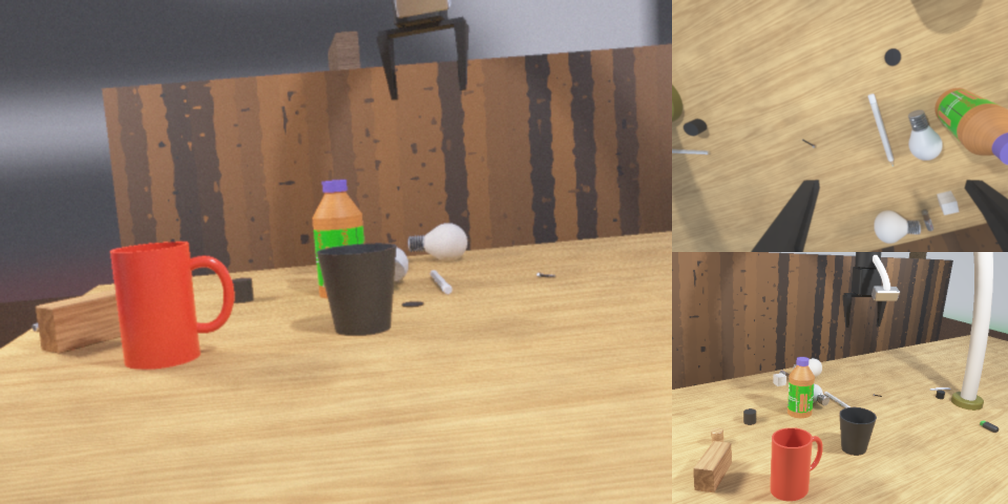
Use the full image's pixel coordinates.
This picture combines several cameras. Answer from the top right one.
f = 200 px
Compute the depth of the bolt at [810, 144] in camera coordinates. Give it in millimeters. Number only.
356
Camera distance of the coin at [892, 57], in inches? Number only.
11.1
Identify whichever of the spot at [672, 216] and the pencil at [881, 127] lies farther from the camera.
spot at [672, 216]
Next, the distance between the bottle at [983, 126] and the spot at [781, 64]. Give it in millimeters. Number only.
285
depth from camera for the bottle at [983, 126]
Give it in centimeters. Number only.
19.4
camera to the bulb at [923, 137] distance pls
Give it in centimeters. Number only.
28.3
